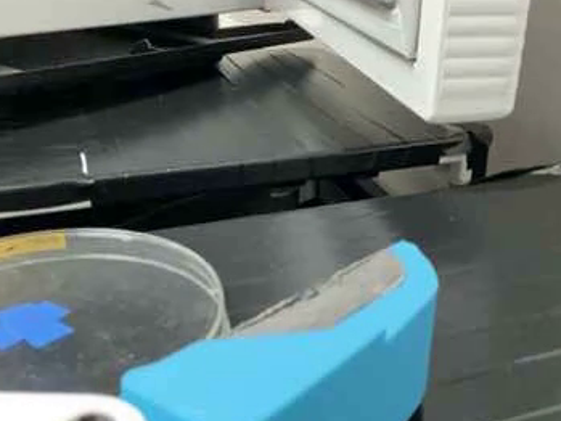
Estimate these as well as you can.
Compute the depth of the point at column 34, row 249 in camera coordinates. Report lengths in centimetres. The camera is 22 cm from the point at column 34, row 249.
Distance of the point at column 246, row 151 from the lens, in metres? That's 0.34 m.
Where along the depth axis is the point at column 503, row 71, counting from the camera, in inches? The point at column 503, row 71 sits about 10 in away.
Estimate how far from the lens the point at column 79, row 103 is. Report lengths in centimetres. It's roughly 41 cm from the lens.
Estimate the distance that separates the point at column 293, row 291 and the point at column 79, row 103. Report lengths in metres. Around 0.25 m.
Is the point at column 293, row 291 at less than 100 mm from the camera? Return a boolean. false
